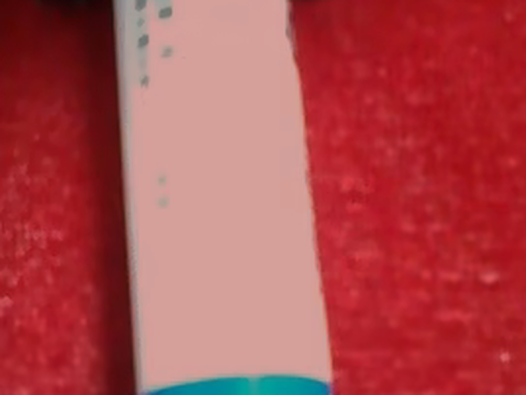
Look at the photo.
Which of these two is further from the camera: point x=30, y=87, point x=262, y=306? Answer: point x=30, y=87
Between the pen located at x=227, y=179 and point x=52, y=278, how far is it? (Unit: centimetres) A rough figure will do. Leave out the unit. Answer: 2
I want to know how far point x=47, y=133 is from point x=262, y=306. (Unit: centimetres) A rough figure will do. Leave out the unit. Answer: 3
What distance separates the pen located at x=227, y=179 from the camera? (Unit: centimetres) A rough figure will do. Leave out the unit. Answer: 9
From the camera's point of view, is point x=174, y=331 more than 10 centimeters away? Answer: Nope
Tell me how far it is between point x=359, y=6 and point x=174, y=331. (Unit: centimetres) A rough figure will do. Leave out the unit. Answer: 4
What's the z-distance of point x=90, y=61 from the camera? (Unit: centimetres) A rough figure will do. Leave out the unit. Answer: 11
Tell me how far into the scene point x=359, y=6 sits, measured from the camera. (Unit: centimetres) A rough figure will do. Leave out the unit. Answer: 11
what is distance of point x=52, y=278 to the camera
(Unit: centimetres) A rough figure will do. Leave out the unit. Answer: 10
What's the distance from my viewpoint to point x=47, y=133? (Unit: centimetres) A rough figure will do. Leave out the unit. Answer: 11
